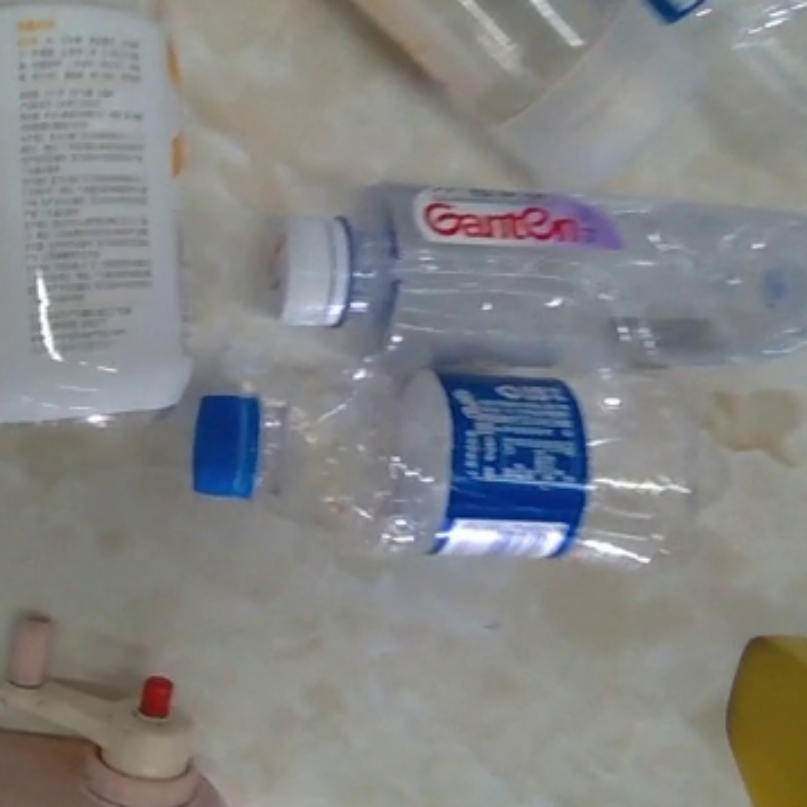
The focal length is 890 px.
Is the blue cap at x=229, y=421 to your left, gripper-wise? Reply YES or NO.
YES.
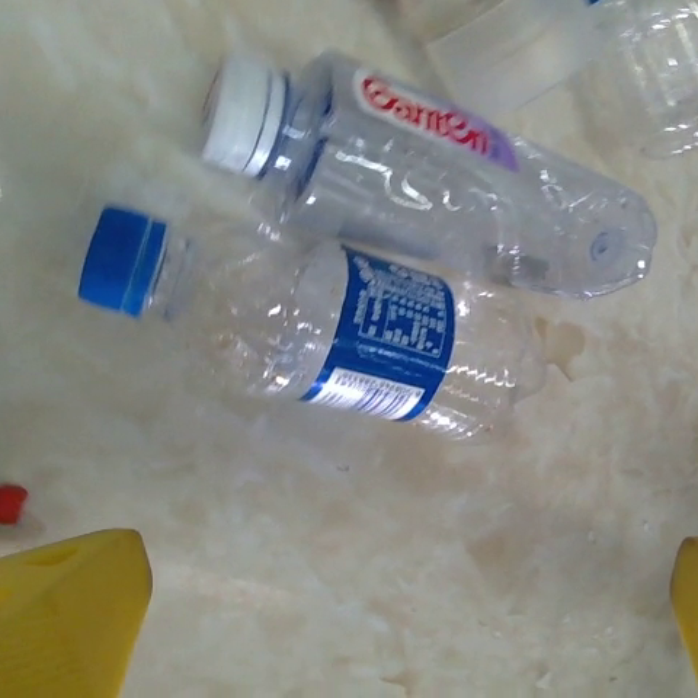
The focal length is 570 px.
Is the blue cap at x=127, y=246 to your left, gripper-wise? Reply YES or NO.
YES.
